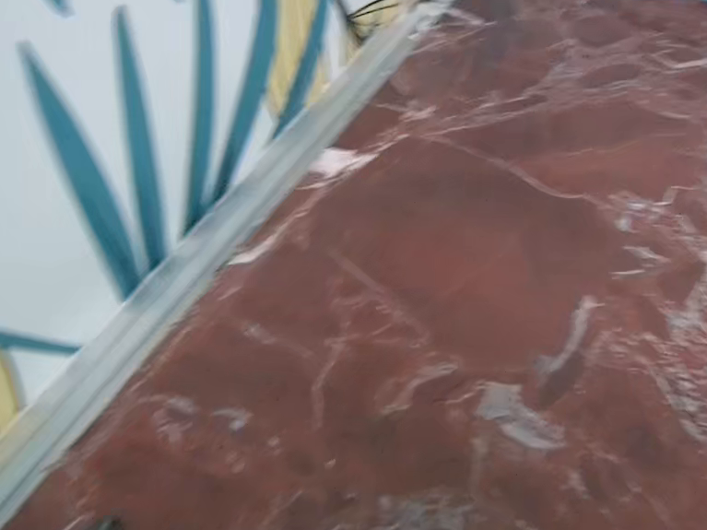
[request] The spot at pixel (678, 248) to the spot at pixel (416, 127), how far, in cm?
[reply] 14.2 centimetres
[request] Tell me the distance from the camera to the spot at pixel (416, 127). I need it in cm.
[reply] 32.2 centimetres
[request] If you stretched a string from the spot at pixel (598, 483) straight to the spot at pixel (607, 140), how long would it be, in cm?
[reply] 16.1 centimetres
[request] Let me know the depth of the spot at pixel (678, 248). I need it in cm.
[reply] 24.7 centimetres
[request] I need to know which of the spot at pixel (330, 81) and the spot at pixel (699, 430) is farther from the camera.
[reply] the spot at pixel (330, 81)
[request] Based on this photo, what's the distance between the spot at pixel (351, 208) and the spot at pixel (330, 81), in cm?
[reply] 16.7 centimetres
